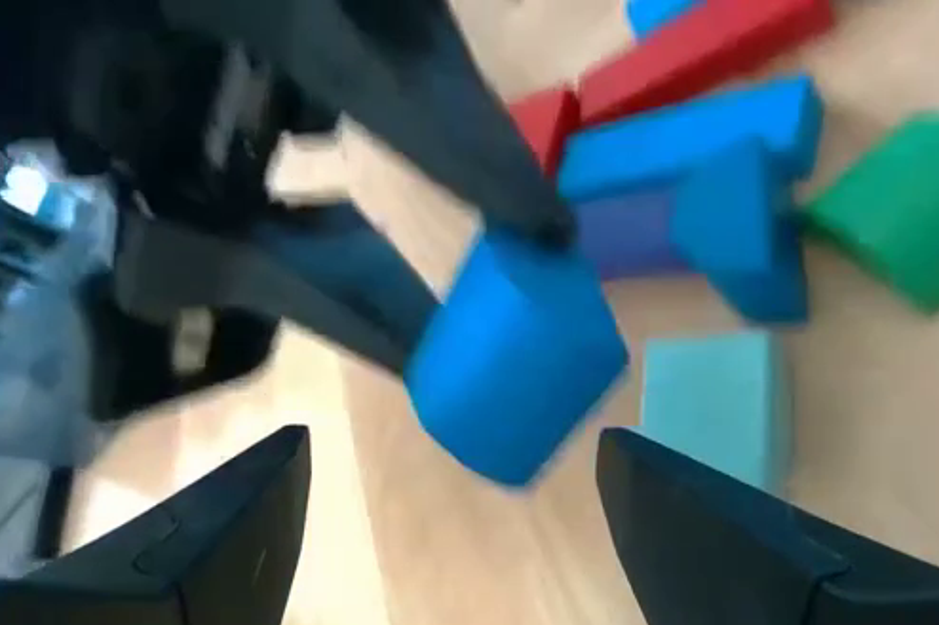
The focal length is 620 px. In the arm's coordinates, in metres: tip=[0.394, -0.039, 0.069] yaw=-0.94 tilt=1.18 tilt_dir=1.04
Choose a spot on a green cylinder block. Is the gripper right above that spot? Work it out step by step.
Green cylinder block: pixel (911, 211)
Where the gripper would land: (464, 455)
Gap right in the picture ≈ 0.080 m
Gap up in the picture ≈ 0.050 m
Picture right, in the arm's axes = (cos(yaw), sin(yaw)) = (cos(-0.94), sin(-0.94)) = (0.590, -0.808)
Picture up, in the arm's axes = (-sin(yaw), cos(yaw)) = (0.808, 0.590)
Move = gap right × picture right + gap up × picture up = 0.080 × (0.590, -0.808) + 0.050 × (0.808, 0.590) = (0.088, -0.035) m
Target = tip + move = (0.394, -0.039) + (0.088, -0.035) = (0.482, -0.074) m
Length of the move = √(0.088² + (-0.035)²) = 0.095 m
Lined up (within 0.02 m)? 0.095 ≥ 0.02, so no
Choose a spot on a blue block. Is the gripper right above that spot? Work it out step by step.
Blue block: pixel (519, 359)
Where the gripper would land: (464, 455)
Gap right in the picture ≈ 0.020 m
Gap up in the picture ≈ 0.005 m
Picture right, in the arm's axes = (cos(yaw), sin(yaw)) = (cos(-0.94), sin(-0.94)) = (0.590, -0.808)
Picture up, in the arm's axes = (-sin(yaw), cos(yaw)) = (0.808, 0.590)
Move = gap right × picture right + gap up × picture up = 0.020 × (0.590, -0.808) + 0.005 × (0.808, 0.590) = (0.016, -0.013) m
Target = tip + move = (0.394, -0.039) + (0.016, -0.013) = (0.410, -0.052) m
Length of the move = √(0.016² + (-0.013)²) = 0.021 m
Lined up (within 0.02 m)? 0.021 ≥ 0.02, so no
